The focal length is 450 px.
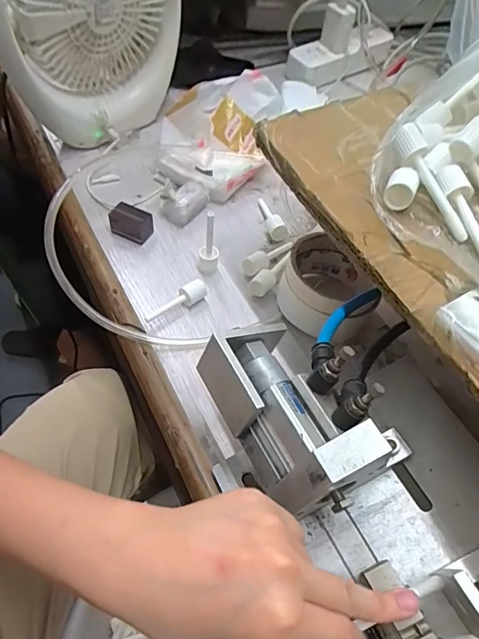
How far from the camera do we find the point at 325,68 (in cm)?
65.5

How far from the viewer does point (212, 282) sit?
444mm

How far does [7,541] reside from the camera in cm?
20.6

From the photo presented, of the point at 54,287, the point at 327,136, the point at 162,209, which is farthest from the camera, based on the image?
the point at 54,287

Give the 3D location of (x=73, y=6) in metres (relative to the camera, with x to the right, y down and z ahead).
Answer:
(-0.157, -0.281, 0.457)

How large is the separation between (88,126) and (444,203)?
0.411 metres

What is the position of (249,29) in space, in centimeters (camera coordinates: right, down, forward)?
(1.1, -43.8, 78.1)

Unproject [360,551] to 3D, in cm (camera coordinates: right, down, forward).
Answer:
(7.5, 14.7, 26.3)

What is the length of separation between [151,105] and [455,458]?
20.32 inches

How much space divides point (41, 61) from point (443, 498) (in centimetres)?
54.7

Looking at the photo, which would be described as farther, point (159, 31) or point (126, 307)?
point (159, 31)

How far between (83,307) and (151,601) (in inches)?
10.15

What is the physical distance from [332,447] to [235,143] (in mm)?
402

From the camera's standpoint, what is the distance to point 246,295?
0.439 meters

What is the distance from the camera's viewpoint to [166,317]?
417 mm

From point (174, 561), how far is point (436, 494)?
0.580 ft

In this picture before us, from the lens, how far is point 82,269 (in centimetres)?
46.4

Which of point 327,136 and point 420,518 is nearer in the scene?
point 420,518

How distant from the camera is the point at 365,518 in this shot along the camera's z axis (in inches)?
10.71

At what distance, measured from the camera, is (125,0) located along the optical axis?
48.8cm

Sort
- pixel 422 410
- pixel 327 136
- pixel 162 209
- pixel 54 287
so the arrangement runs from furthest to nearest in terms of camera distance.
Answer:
pixel 54 287 > pixel 162 209 > pixel 327 136 > pixel 422 410

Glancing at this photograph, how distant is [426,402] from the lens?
306mm

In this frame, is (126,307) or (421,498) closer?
(421,498)
